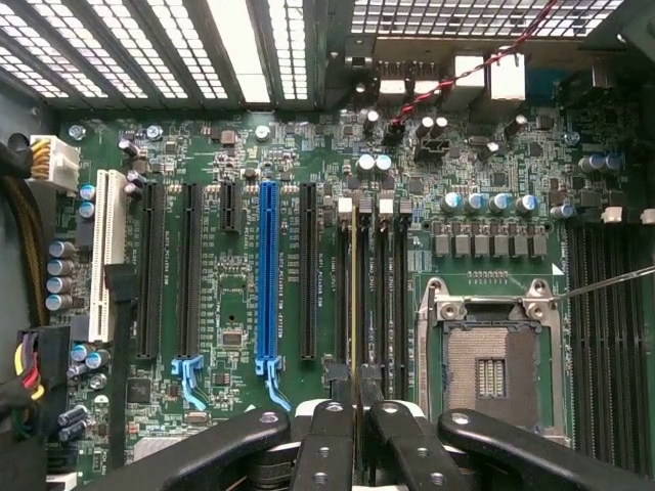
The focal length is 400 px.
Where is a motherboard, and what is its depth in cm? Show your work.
Position in the image: (290, 240)
Edges: (52, 300), (569, 280)
Size in the image = √((569 − 52)² + (300 − 280)²) = 517 px
Actual size ≈ 27.1 cm
Depth = focal length × actual size / size in the image = 400 × 27.1 / 517 = 21.0 cm
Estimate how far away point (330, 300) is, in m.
0.212
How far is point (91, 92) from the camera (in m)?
0.201
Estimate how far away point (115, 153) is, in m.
0.217
